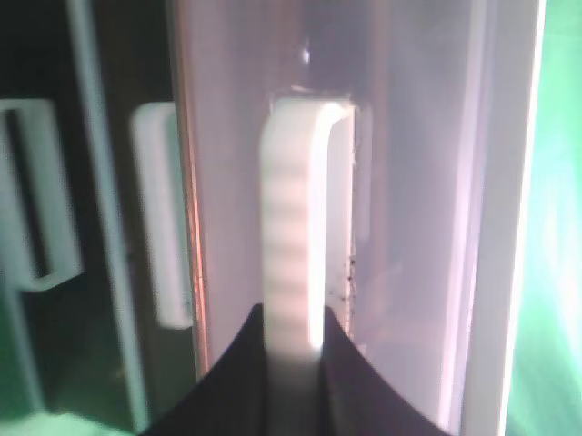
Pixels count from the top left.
[request] Point to a white bar handle. Write 'absent' for anything that's not in the picture.
[reply] (x=292, y=208)
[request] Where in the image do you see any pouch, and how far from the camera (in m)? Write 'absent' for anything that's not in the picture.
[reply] absent
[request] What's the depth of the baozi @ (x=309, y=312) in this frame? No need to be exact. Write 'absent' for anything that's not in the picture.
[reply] absent
[request] What's the depth to point (x=541, y=376)? No need to be exact.
[reply] approx. 0.38 metres
